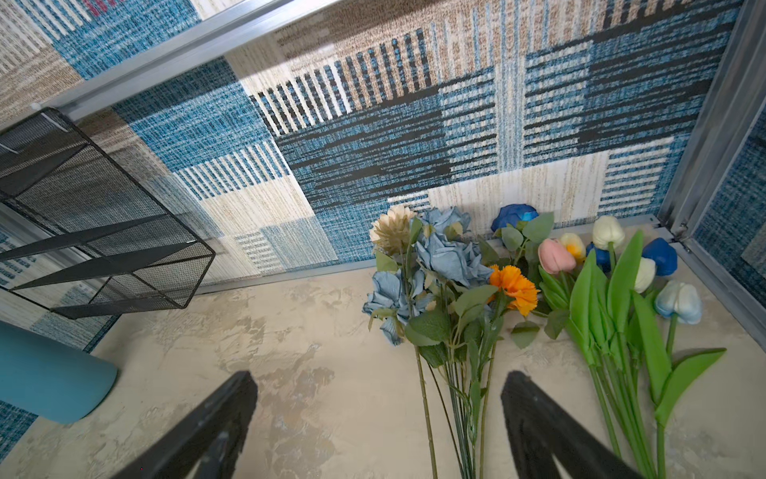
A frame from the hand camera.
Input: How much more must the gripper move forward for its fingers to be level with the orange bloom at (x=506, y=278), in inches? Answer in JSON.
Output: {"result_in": 8.1}
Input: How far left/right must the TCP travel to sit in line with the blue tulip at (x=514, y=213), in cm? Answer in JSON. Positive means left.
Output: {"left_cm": -20.6}
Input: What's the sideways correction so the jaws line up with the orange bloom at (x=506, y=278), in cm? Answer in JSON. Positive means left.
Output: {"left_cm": -15.0}
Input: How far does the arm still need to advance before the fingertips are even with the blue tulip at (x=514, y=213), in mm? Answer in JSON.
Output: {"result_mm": 324}
